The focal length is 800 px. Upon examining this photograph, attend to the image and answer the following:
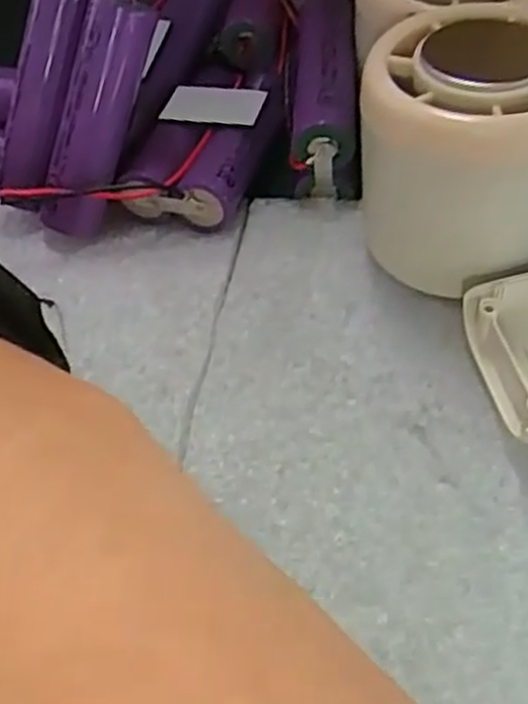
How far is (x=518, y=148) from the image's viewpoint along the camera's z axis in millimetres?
170

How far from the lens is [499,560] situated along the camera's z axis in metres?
0.171

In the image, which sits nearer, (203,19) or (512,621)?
(512,621)

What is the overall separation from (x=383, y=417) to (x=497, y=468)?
0.029m

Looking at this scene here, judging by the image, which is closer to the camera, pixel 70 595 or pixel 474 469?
pixel 70 595

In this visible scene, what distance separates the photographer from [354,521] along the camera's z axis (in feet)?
0.588

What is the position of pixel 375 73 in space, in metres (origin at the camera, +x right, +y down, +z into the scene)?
(0.026, -0.066, 0.187)

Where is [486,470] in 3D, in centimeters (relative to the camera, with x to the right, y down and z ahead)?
(5.1, 2.7, 18.1)

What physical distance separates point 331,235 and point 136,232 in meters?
0.058

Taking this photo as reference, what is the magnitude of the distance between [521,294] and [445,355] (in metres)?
0.024

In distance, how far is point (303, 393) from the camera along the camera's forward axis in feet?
0.652

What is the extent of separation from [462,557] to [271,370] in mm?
66

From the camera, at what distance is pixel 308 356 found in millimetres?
206

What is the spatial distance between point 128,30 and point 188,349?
0.273ft

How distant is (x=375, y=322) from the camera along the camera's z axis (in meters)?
0.210

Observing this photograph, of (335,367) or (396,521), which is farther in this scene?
(335,367)

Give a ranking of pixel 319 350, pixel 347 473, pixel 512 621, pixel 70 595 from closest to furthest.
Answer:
pixel 70 595 < pixel 512 621 < pixel 347 473 < pixel 319 350

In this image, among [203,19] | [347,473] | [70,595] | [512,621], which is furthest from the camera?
[203,19]

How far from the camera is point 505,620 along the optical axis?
0.540 feet

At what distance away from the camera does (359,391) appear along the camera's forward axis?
19.8 cm

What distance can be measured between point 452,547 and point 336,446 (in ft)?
0.116

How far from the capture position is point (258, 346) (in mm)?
209

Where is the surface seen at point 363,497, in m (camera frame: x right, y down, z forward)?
(0.023, 0.033, 0.182)
